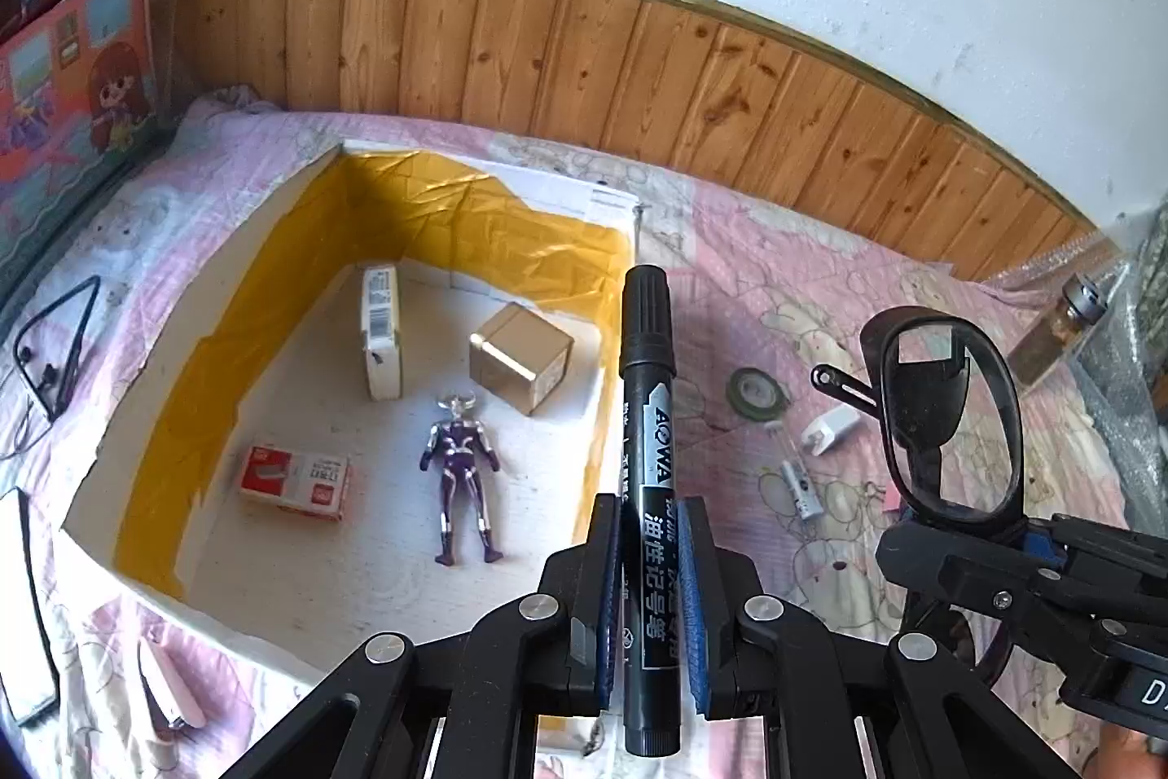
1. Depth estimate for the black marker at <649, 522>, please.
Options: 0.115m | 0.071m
0.115m
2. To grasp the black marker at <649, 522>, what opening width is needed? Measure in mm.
13mm
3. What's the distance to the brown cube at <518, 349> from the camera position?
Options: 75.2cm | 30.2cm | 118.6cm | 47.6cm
30.2cm
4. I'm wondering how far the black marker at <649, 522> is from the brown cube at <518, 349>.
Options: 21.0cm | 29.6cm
21.0cm
